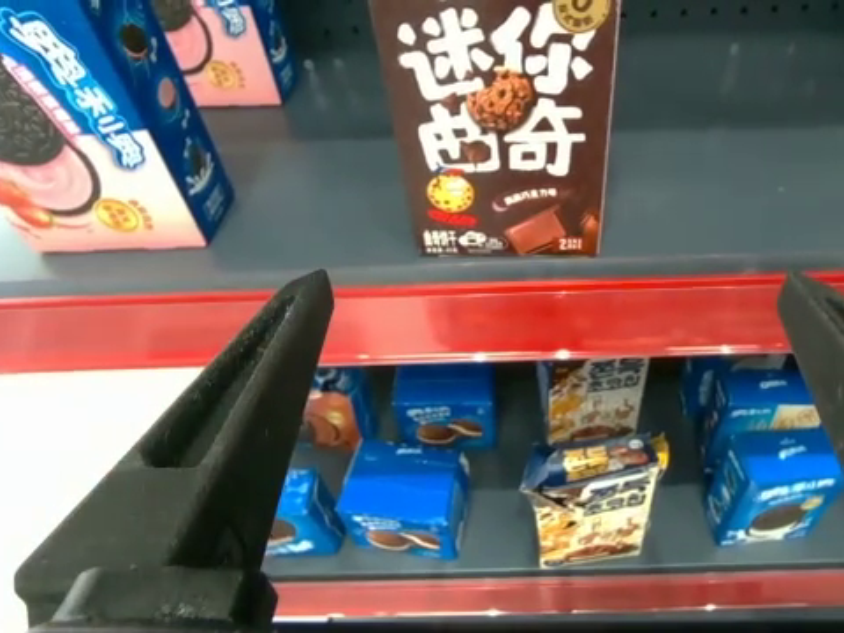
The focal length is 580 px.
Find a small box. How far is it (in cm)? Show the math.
Pixel: (401, 503)
Endpoints: (397, 551), (410, 446)
Span in the image = √((410 - 397)² + (551 - 446)²) = 106 px
Actual span ≈ 9.7 cm
Depth = focal length × actual span / span in the image = 580 × 9.7 / 106 = 53.1 cm
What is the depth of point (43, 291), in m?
0.247
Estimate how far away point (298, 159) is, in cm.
31.3
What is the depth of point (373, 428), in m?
0.620
